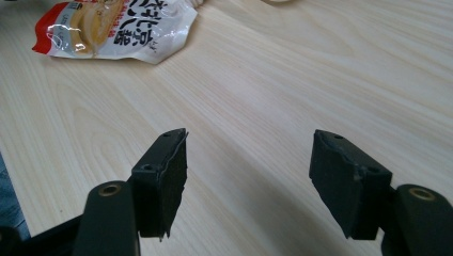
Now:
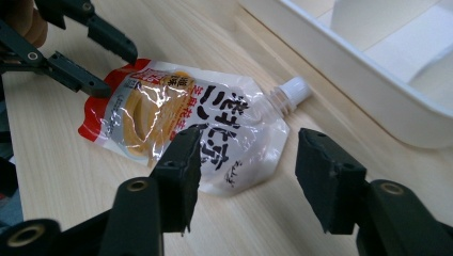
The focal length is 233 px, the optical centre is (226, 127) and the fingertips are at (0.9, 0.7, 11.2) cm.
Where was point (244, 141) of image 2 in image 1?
[163, 25]
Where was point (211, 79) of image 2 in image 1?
out of view
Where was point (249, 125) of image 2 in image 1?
[167, 16]
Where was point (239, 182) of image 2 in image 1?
[160, 48]
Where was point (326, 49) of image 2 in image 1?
out of view
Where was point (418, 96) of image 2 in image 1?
out of view
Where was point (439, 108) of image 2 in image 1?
out of view
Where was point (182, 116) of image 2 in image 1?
[116, 19]
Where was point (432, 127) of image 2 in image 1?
out of view
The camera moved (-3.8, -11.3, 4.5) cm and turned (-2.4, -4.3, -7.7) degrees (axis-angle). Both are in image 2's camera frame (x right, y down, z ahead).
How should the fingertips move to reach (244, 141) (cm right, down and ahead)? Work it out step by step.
Match in image 1: (163, 25)
Lens distortion: small
Without the rotation = (163, 25) rotated by (2.4, 4.3, 7.7) degrees = (195, 8)
Disparity in y = 8 - 141 = -133 px
Pixels from centre = 8 - 127 = -119 px
Depth = (focal length · move down - pixels from centre · move ahead) / disparity = (233 · (-11.3) - (-119) · 4.5) / (-133) = (-2632.9 - (-535.5)) / (-133) = -2097.4 / (-133) = 15.8 cm
Right of the camera = (x - centre x) · depth / focal length = (244 - 226) · 15.8 / 233 = 1.2 cm
Down from the camera = (y - centre y) · depth / focal length = (141 - 127) · 15.8 / 233 = 0.9 cm
Offset = (right, down, depth) - fingertips = (1.2, 0.9, 15.8) - (0.9, 0.7, 11.2) = (0.3, 0.2, 4.6) cm
Would the fingertips close on that exact spot? no
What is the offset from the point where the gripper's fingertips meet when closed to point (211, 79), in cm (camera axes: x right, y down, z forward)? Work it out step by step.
Match in image 1: out of view, so can't triangulate
Depth ≈ 18.8 cm
Right of the camera = (x - centre x) · depth / focal length = (211 - 226) · 18.8 / 233 = -1.2 cm
Down from the camera = (y - centre y) · depth / focal length = (79 - 127) · 18.8 / 233 = -3.9 cm
Offset = (right, down, depth) - fingertips = (-1.2, -3.9, 18.8) - (0.9, 0.7, 11.2) = (-2.1, -4.6, 7.6) cm
Would the fingertips close on that exact spot? no
